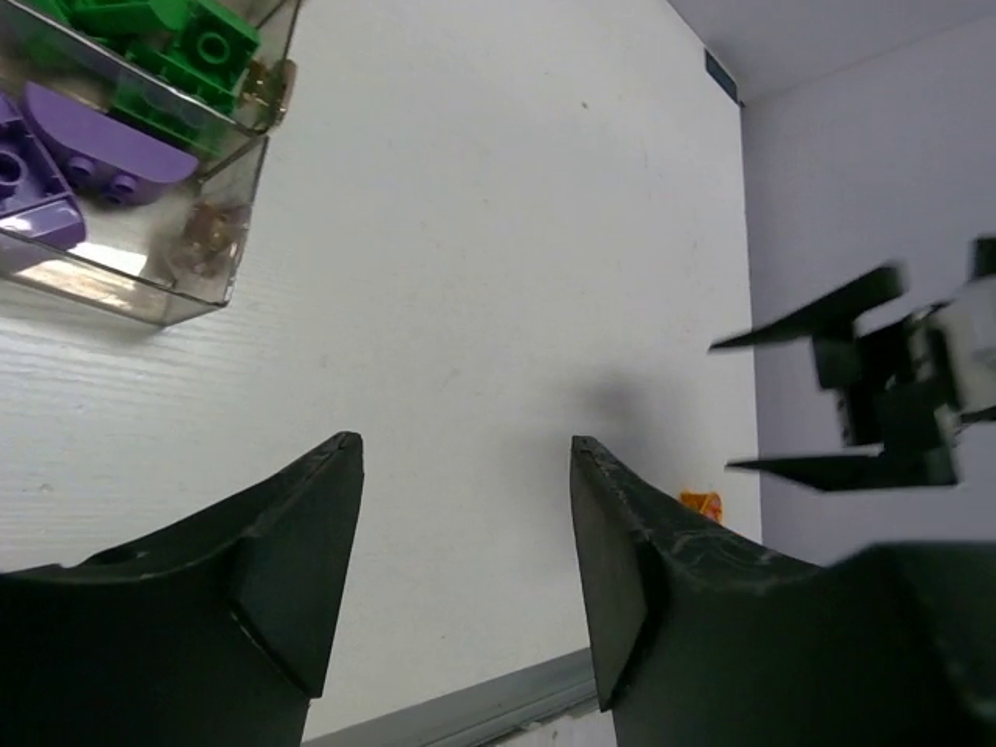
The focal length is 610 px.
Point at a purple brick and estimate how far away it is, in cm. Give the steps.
Pixel: (105, 156)
Edge pixels: (82, 188), (114, 120)
Apparent size = sqrt((114 - 82)^2 + (188 - 120)^2) = 75 px
Actual size: about 3.2 cm
Distance from the camera = focal length * actual size / apparent size = 610 * 3.2 / 75 = 26.0 cm
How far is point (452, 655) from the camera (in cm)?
39.5
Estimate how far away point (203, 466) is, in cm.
29.4
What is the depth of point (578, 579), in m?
0.498
